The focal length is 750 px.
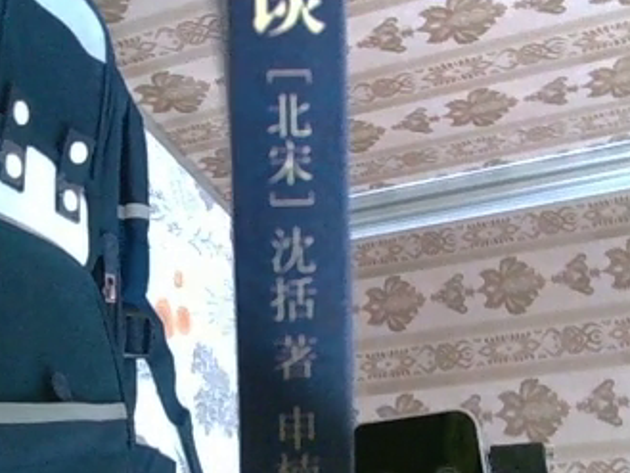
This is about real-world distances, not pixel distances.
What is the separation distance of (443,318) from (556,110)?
25.5 cm

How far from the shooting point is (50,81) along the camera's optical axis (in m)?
0.457

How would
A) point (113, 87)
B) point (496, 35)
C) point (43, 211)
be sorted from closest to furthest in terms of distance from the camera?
point (43, 211) < point (113, 87) < point (496, 35)

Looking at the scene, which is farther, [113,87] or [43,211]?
[113,87]

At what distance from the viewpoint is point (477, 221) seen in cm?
88.2

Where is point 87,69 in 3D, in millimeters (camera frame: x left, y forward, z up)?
(155, 503, 113)

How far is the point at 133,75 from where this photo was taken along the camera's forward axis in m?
0.674

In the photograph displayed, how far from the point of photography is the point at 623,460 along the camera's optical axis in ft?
2.387

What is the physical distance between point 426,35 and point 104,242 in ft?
1.094

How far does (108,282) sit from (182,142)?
30.7 centimetres

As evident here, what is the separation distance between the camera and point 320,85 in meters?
0.054

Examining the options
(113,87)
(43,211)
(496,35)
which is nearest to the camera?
(43,211)

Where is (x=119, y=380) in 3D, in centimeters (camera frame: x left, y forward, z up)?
(11.6, 43.6, -8.5)

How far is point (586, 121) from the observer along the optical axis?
79.5 cm

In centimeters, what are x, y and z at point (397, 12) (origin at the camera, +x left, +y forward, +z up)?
(-6.8, 62.5, 18.6)

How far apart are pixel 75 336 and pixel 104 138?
6.77 inches

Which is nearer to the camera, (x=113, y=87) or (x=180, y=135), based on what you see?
(x=113, y=87)

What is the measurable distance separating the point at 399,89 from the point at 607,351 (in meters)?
0.344

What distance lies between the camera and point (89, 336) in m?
0.412

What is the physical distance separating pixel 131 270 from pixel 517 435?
44.9 cm

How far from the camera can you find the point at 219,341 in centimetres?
76.0

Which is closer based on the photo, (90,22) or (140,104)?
(90,22)

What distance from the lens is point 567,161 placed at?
84.7 cm
